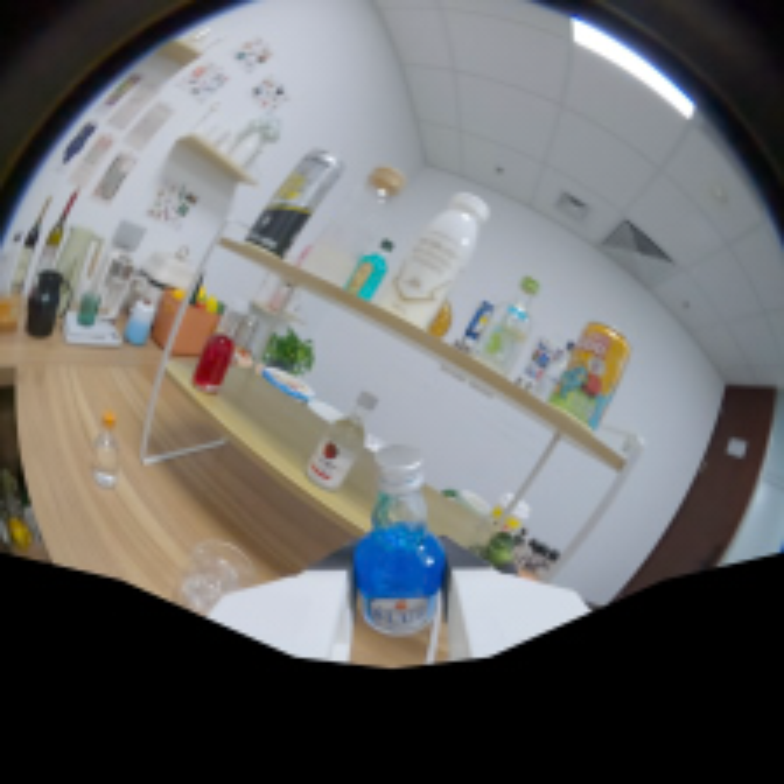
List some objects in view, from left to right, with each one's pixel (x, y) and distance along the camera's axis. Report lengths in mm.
red liquid bottle: [215, 362], 301 mm
clear drinking glass: [215, 568], 224 mm
two-tier wooden shelf: [236, 414], 310 mm
black silver can: [302, 190], 269 mm
clear liquor bottle: [330, 463], 268 mm
teal bottle: [369, 274], 371 mm
white plastic bottle: [446, 243], 242 mm
clear liquor bottle: [505, 337], 238 mm
yellow beverage can: [600, 358], 214 mm

